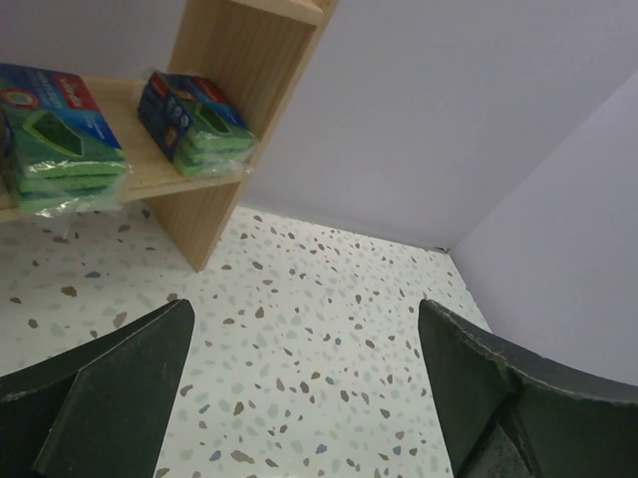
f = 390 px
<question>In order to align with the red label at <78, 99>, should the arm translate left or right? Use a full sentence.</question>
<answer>The red label at <78, 99> is positioned to the gripper's left.</answer>
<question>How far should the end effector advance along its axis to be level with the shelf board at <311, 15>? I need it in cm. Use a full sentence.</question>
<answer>Along the gripper's pointing direction, the shelf board at <311, 15> lies ahead of the fingertips by 33.1cm.</answer>
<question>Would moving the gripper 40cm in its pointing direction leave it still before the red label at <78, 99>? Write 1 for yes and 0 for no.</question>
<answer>0</answer>
